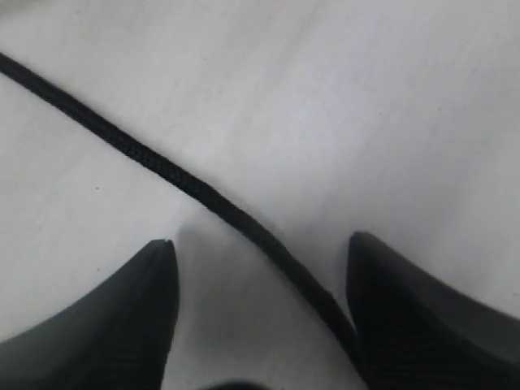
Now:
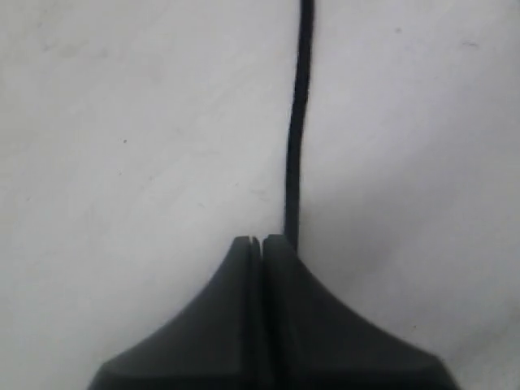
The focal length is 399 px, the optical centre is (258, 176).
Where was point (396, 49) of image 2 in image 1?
out of view
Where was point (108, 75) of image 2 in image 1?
out of view
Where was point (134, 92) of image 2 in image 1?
out of view
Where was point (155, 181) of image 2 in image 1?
out of view
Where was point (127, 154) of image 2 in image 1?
out of view
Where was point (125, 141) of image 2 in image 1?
out of view
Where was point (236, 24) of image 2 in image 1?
out of view
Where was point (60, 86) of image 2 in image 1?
out of view
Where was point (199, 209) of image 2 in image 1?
out of view
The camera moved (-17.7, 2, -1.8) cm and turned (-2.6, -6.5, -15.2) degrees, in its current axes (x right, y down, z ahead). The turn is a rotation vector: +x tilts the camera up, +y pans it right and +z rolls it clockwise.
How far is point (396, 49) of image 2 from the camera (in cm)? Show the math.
In image 1: out of view, so can't triangulate
Depth by eye ≈ 17.6 cm
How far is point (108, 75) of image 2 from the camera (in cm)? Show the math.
In image 1: out of view, so can't triangulate
Depth by eye ≈ 20.3 cm
